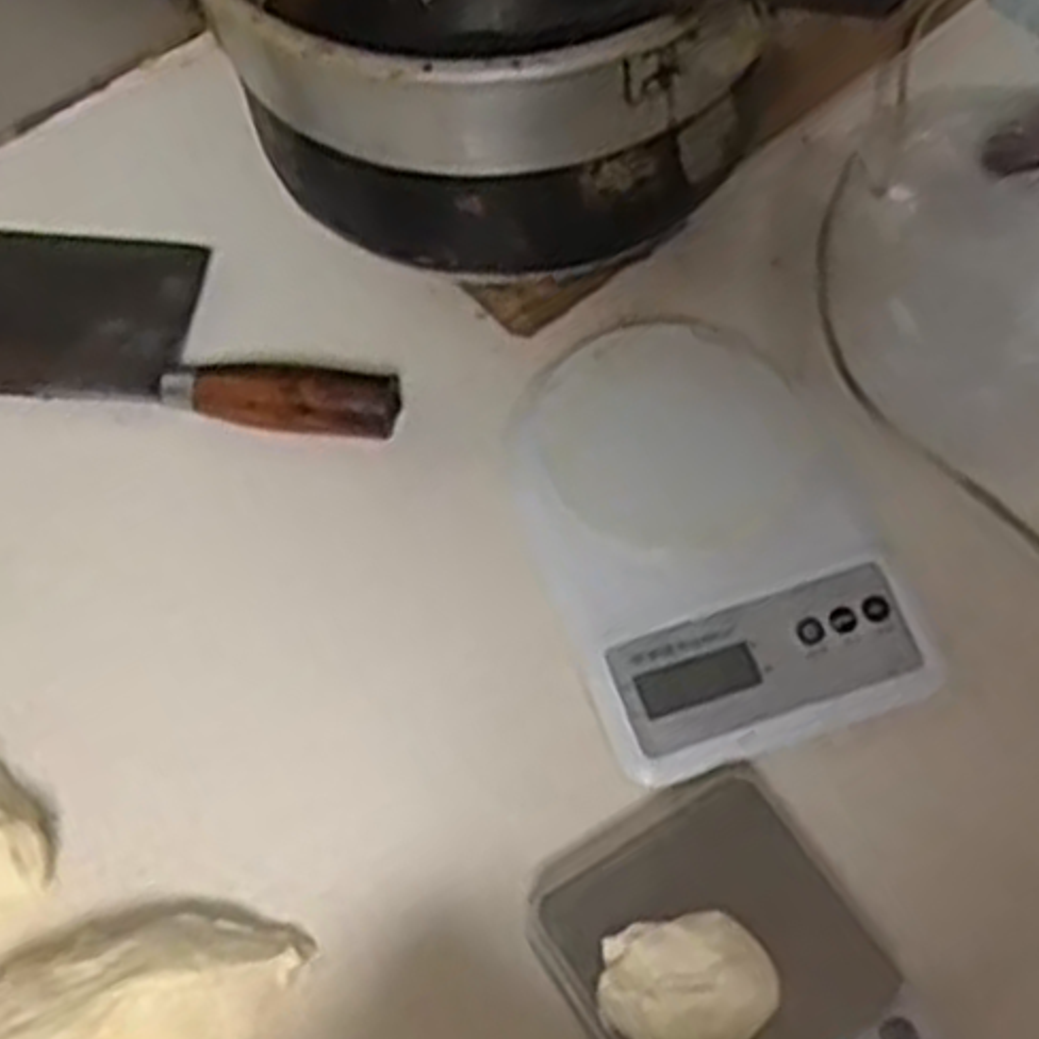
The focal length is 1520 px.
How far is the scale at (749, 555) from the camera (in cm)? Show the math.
Endpoints: (615, 328), (794, 743)
Physical size ≈ 19.7 cm
Size in the image = √((794 - 615)² + (743 - 328)²) = 452 px
Distance from the camera = focal length × physical size / size in the image = 1520 × 19.7 / 452 = 66.2 cm
